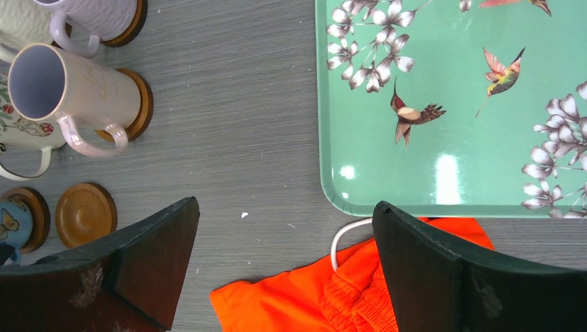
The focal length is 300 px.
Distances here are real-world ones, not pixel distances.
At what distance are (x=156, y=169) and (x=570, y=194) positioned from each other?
496 mm

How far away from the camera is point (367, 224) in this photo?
35.6cm

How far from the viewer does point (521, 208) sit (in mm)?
310

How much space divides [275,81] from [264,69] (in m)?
0.023

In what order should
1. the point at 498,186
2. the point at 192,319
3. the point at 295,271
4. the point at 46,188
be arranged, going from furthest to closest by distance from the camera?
the point at 46,188 > the point at 192,319 > the point at 295,271 > the point at 498,186

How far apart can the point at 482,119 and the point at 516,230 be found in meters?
0.125

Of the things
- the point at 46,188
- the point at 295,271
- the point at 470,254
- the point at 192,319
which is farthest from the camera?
the point at 46,188

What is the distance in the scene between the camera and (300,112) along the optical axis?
1.241 ft

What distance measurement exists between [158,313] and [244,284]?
0.293m

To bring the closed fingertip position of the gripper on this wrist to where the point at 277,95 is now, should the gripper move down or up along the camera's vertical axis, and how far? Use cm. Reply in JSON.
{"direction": "up", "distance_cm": 11.4}

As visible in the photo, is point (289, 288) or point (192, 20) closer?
point (289, 288)

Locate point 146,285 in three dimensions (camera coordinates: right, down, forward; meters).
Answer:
(-0.046, 0.037, 0.095)

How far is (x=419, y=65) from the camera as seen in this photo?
0.339 m

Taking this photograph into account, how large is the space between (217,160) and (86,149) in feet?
0.497

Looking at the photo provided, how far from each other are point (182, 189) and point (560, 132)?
1.475ft

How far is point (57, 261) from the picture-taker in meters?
0.071

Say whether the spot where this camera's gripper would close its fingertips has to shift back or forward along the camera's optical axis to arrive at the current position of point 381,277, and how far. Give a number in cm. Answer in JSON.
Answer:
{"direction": "forward", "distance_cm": 16.5}

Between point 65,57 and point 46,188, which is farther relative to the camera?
point 46,188

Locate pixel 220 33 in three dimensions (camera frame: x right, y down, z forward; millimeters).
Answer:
(-95, -186, 408)

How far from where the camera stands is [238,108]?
1.312 feet

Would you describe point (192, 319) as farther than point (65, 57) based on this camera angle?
Yes

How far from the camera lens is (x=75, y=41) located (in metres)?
0.422

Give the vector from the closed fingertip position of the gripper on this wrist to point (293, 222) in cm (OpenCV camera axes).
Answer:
(0.7, 4.9, 23.0)

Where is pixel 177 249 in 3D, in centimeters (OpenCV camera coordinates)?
(-4.6, 3.2, 12.1)

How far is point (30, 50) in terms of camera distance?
33.1 cm

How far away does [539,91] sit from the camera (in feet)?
1.015

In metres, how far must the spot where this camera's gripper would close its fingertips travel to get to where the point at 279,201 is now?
0.236
